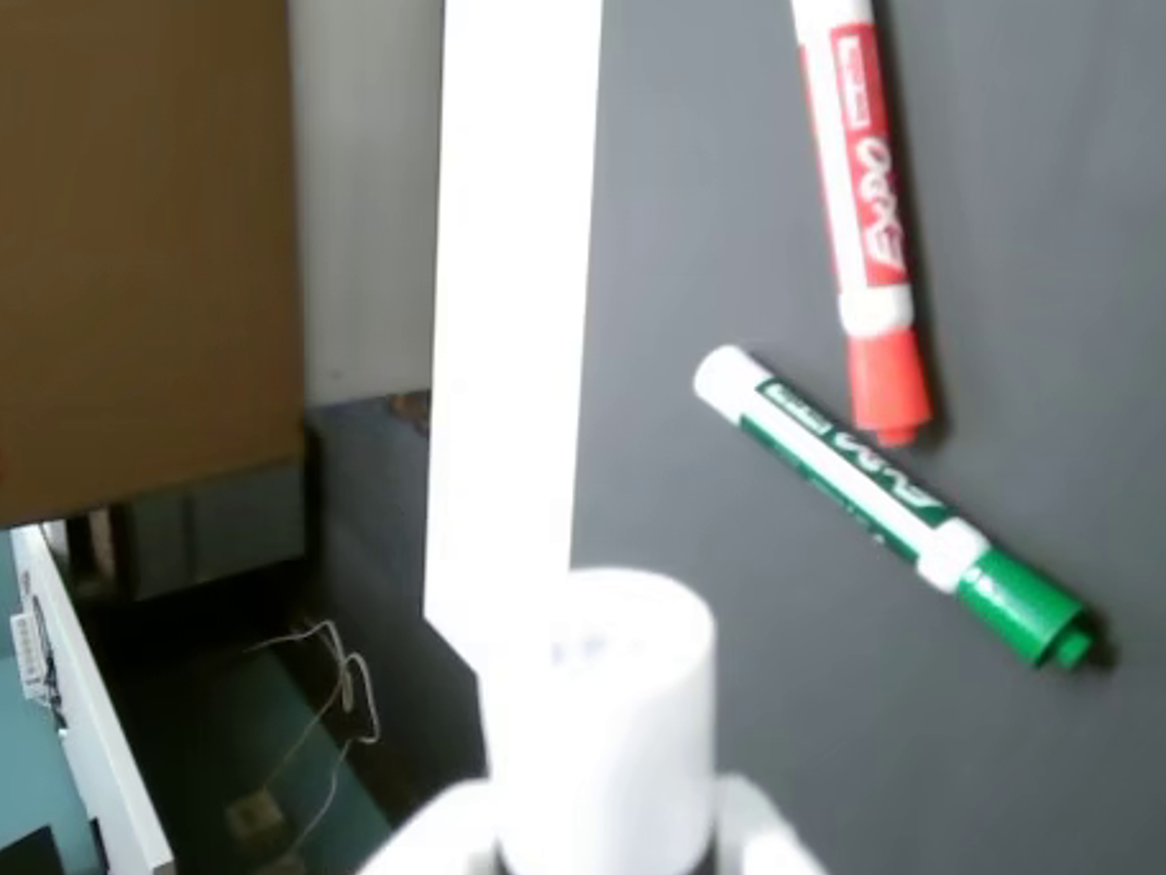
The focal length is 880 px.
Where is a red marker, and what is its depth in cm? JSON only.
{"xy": [832, 11], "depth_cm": 22.5}
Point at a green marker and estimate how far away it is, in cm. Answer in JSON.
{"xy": [906, 520], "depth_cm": 22.4}
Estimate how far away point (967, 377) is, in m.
0.227
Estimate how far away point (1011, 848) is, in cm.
23.5
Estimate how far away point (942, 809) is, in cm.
25.2
